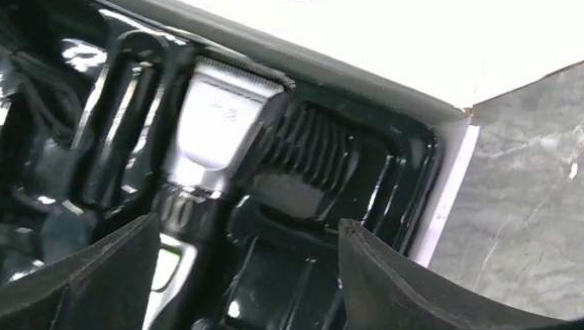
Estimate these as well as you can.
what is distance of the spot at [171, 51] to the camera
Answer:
18.6 centimeters.
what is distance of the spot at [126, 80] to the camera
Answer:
18.7 centimeters.
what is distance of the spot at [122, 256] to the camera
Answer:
10.9 centimeters.
